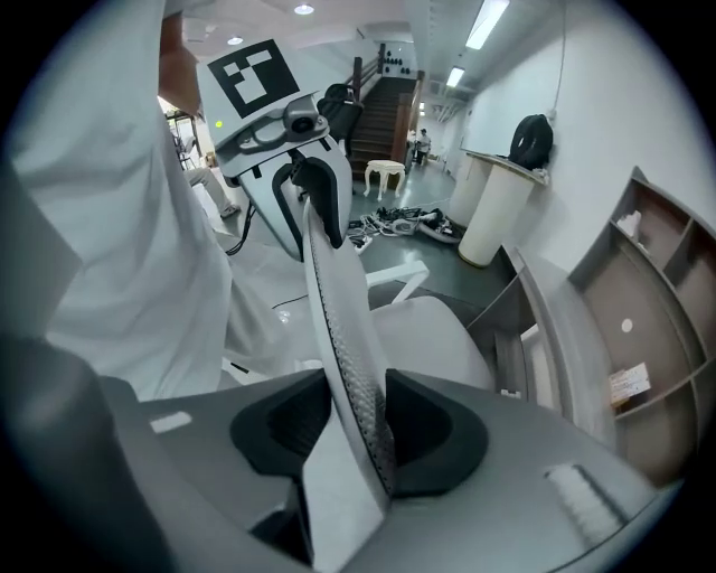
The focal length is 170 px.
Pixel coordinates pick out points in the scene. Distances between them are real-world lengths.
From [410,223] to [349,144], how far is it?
1074 millimetres

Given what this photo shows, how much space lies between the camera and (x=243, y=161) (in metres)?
0.10

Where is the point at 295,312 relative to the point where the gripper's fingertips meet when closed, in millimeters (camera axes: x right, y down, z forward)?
(-420, 129, 1013)

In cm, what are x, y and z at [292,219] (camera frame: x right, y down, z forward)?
(-6.0, -6.1, 14.3)

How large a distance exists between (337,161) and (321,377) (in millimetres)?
181

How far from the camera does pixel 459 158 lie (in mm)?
3131

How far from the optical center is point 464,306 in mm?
926

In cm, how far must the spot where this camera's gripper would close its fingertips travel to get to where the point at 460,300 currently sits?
104.4

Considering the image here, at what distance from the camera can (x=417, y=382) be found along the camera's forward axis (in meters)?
0.07

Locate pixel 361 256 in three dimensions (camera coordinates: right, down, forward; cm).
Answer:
(2.8, -20.0, 112.3)

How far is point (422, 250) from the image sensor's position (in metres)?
1.24

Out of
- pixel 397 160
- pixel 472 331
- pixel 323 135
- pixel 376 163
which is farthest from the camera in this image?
pixel 397 160

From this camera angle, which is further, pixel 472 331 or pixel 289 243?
pixel 472 331

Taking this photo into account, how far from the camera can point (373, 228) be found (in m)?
1.38

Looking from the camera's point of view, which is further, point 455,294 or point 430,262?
point 430,262

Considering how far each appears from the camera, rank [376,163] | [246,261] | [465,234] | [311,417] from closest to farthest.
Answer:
[311,417], [465,234], [246,261], [376,163]

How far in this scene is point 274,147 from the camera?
4.31 inches

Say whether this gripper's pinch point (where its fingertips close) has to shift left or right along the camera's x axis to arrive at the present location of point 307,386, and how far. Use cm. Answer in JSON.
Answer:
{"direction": "left", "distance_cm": 1.8}

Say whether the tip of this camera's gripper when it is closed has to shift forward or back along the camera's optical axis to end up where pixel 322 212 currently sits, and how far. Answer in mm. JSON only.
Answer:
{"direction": "forward", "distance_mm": 67}

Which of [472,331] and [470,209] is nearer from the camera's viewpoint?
[472,331]

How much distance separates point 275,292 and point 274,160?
1.23 metres

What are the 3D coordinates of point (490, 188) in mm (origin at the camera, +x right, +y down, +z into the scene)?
(872, -644, 847)

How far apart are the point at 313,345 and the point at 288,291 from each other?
0.47 metres

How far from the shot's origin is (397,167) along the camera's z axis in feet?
5.47

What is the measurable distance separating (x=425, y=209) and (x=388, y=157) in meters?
1.35

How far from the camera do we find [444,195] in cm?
233.1

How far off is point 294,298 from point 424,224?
117.4 cm
